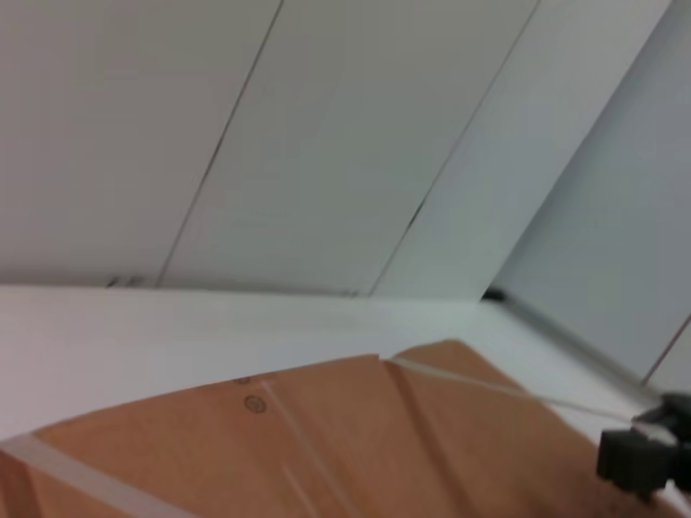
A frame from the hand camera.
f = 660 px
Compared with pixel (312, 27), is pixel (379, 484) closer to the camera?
Yes.
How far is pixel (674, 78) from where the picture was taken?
95.9 centimeters.
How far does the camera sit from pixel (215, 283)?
69.1 centimeters.
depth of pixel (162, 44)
50.8 centimeters.
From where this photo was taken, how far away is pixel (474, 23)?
68.1 centimeters.
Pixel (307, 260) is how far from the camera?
75.1 centimeters.
